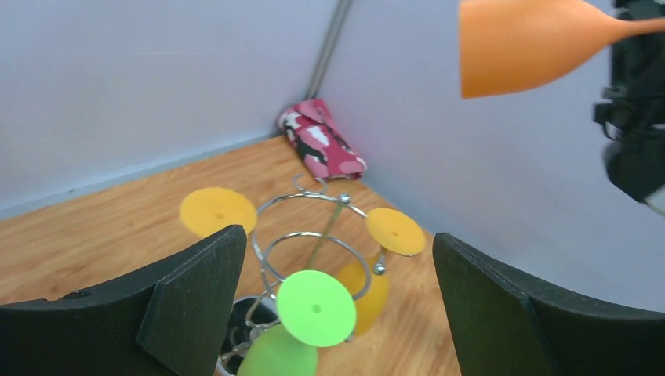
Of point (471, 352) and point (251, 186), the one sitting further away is point (251, 186).
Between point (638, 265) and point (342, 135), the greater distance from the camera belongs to point (342, 135).
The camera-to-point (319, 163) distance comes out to 87.4 cm.
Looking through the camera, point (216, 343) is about 11.8 cm away.
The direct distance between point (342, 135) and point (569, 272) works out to 67.9 cm.
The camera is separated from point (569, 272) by 79.1 cm.
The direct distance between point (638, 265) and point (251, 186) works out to 85.4 cm.
